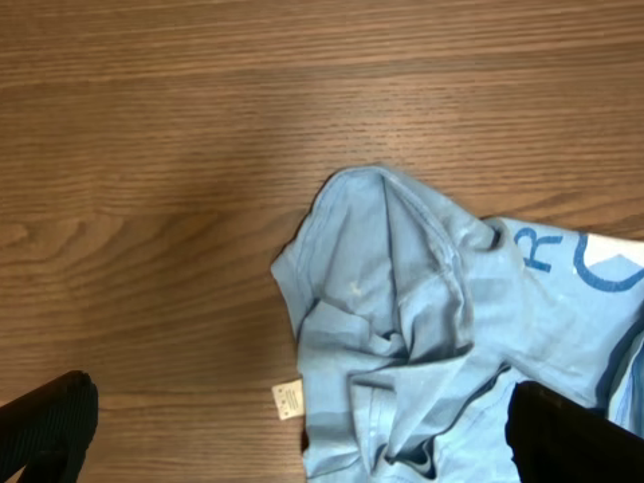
Quick one: depth of pixel <126, 442>, in mm?
305 millimetres
Checking: how far is pixel <69, 269> from my camera right now, in mm?
288 millimetres
Distance of pixel <126, 442> relative to pixel <93, 234>, in mm?
151 millimetres
Depth to pixel <160, 108>, please. Give it in mm.
280 millimetres
